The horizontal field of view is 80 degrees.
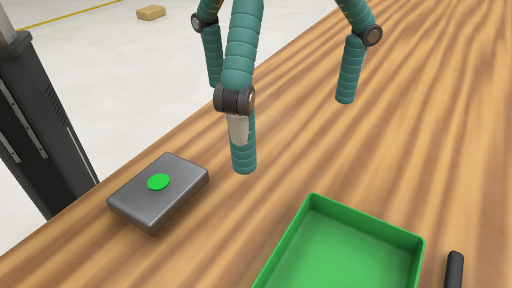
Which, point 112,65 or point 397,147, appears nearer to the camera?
point 397,147

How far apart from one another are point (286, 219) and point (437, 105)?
0.396 m

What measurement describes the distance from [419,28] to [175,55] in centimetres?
218.7

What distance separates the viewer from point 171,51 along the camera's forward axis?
2744 mm

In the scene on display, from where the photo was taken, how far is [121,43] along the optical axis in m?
2.909

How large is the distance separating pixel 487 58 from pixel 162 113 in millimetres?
1698

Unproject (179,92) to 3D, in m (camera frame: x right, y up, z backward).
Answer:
(-0.546, 0.368, -2.174)

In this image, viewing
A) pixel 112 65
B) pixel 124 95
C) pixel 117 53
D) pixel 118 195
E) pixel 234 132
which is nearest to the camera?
pixel 234 132

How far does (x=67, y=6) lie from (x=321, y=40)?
429.8 cm

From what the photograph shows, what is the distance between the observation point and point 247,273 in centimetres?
32.4

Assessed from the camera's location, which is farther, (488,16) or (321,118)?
(488,16)

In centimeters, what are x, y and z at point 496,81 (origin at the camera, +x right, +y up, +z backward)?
(50.4, 13.1, -63.8)

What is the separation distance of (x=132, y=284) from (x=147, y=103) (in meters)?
1.899

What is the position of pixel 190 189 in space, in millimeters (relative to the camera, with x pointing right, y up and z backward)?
(-84, -58, -389)

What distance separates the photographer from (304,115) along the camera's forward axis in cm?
55.2

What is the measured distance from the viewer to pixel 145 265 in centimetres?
33.3

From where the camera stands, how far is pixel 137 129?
1.839m

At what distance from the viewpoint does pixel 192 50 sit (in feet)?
9.036

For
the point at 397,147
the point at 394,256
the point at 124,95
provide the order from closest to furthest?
the point at 394,256 → the point at 397,147 → the point at 124,95

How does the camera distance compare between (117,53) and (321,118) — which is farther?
(117,53)

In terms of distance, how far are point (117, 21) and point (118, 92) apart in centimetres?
168.7

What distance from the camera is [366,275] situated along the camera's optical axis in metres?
0.317

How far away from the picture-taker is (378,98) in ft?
1.945
